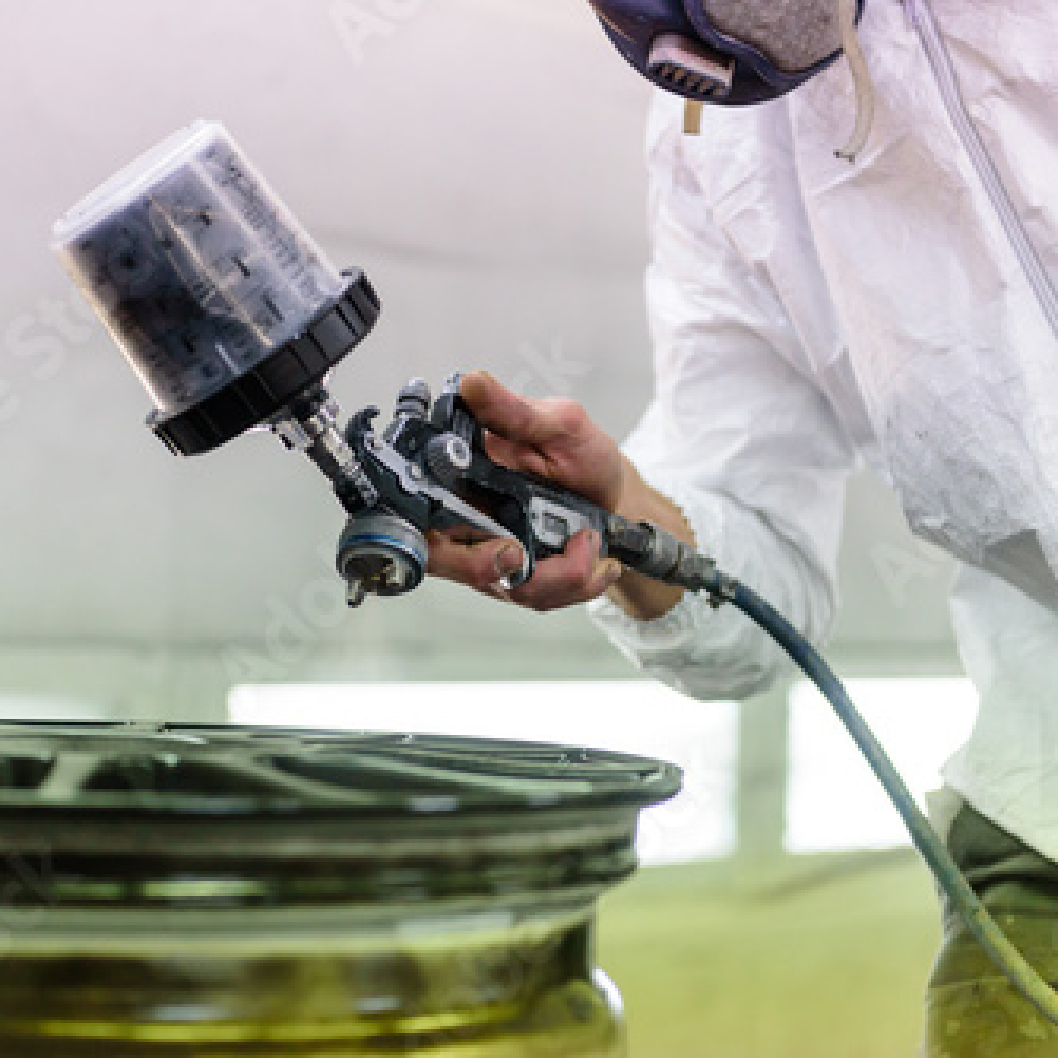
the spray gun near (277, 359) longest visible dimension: 31.0 cm
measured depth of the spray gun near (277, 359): 90.3 cm
